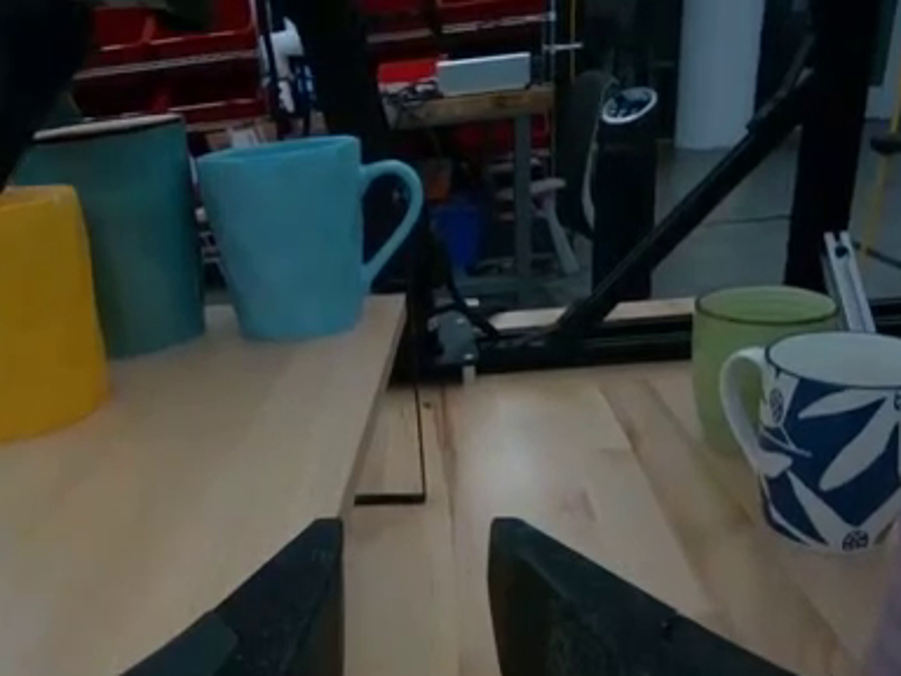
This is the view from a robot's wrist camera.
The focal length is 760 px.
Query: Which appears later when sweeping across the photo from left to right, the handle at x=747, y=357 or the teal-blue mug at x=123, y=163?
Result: the handle
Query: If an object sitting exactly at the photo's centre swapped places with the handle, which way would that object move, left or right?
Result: right
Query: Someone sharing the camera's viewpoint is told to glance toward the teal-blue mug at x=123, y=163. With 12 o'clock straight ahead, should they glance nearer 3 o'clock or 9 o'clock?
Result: 9 o'clock
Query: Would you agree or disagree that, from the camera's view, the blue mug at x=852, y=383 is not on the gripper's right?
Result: disagree
